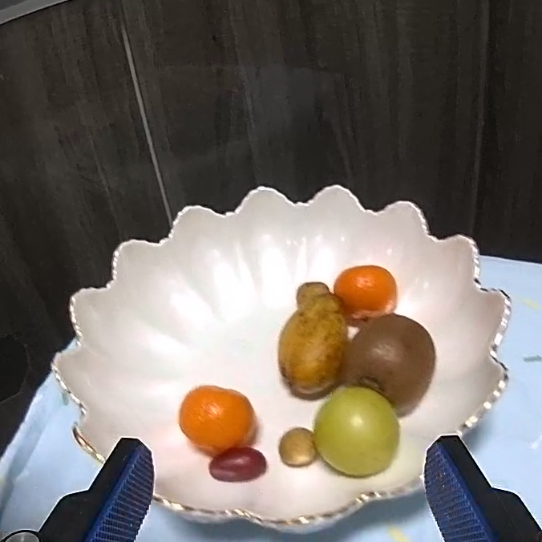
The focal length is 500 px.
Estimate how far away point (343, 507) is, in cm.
20.7
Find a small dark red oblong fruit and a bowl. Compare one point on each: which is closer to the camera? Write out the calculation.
Small dark red oblong fruit: at (238, 464), depth ≈ 27.3 cm
Bowl: at (198, 305), depth ≈ 38.8 cm
Comparison: 27.3 < 38.8
Answer: small dark red oblong fruit
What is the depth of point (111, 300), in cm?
34.7
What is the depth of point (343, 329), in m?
0.318
